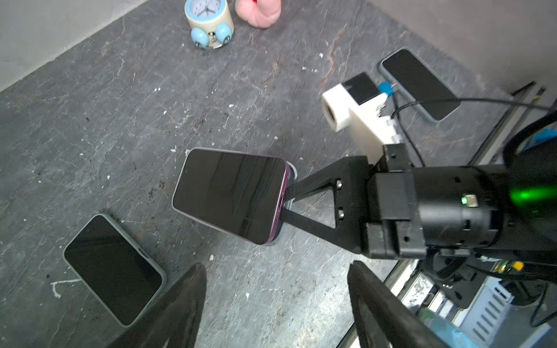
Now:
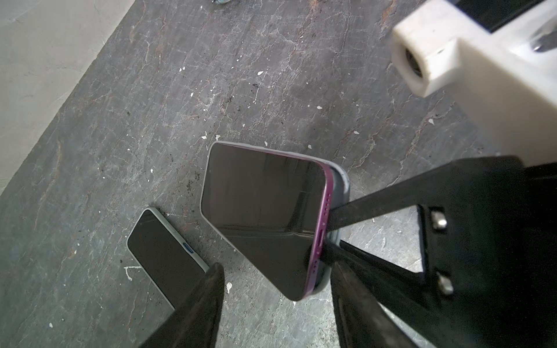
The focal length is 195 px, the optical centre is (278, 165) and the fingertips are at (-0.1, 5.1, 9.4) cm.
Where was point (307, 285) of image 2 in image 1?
[270, 234]
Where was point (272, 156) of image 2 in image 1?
[251, 158]
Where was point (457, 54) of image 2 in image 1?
[348, 112]
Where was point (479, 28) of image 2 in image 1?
[355, 102]
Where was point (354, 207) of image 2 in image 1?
[300, 184]
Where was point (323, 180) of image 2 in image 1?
[284, 168]
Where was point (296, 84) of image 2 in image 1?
[260, 118]
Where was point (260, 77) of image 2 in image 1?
[230, 108]
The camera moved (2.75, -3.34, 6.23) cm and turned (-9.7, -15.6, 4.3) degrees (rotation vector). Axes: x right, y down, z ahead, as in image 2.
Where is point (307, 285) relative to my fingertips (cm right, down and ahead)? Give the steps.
In image 1: (270, 234)
Lens distortion: small
Without the rotation = (270, 234) rotated by (9.7, 15.6, -4.3) degrees = (327, 198)
Parallax in y = 198 − 285 = -87 px
Pixels from centre = 198 − 165 = 33 px
Depth = (focal length × move down − pixels from centre × move ahead) / parallax = (195 × (-3.34) − 33 × 6.23) / (-87) = (-651.3 − 205.59) / (-87) = -856.89 / (-87) = 9.8 cm
Right of the camera ≈ 1.5 cm
Down from the camera ≈ 5.7 cm
Offset = (right, down, depth) − fingertips = (1.5, 5.7, 9.8) − (-0.1, 5.1, 9.4) = (1.6, 0.6, 0.4) cm
Is that point where the fingertips would close? yes
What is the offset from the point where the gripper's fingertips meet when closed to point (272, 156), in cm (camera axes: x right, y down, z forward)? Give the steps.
In image 1: (251, 158)
Lens distortion: small
Without the rotation = (251, 158) rotated by (9.7, 15.6, -4.3) degrees = (303, 124)
Parallax in y = 124 − 156 = -32 px
Pixels from centre = 124 − 165 = -41 px
Depth = (focal length × move down − pixels from centre × move ahead) / parallax = (195 × (-3.34) − (-41) × 6.23) / (-32) = (-651.3 − (-255.43)) / (-32) = -395.87 / (-32) = 12.4 cm
Right of the camera = (x − centre x) × depth / focal length = (272 − 278) × 12.4 / 195 = -0.4 cm
Down from the camera = (y − centre y) × depth / focal length = (156 − 165) × 12.4 / 195 = -0.6 cm
Offset = (right, down, depth) − fingertips = (-0.4, -0.6, 12.4) − (-0.1, 5.1, 9.4) = (-0.3, -5.7, 3.0) cm
Is that point where the fingertips would close? no
